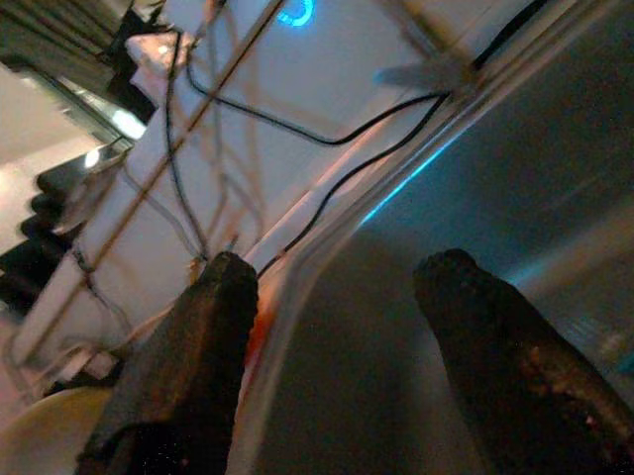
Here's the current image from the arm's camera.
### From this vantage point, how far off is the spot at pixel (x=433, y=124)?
Roughly 39.9 cm.

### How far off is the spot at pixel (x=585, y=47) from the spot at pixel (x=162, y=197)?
I get 48.4 cm.

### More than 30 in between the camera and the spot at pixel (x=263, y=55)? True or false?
false

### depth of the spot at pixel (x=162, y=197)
Maybe 53.3 cm.

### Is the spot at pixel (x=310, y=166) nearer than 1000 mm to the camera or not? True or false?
true

